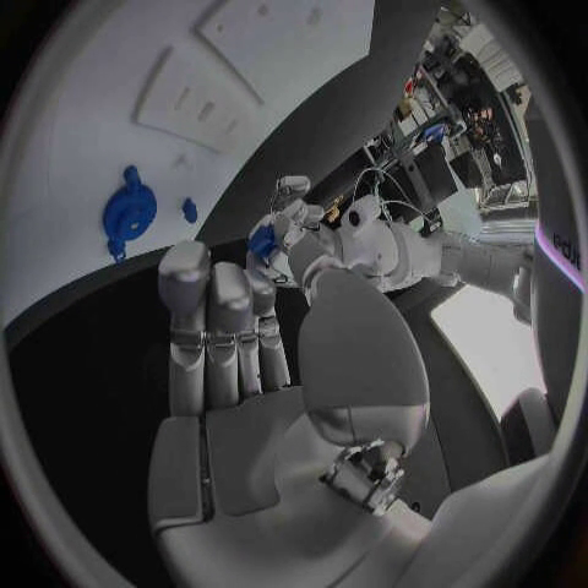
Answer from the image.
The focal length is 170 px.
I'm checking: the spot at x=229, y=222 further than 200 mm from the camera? Yes
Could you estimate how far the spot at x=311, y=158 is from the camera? 356 mm
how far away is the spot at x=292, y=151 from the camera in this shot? 275 mm
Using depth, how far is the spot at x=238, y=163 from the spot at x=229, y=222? 173 mm
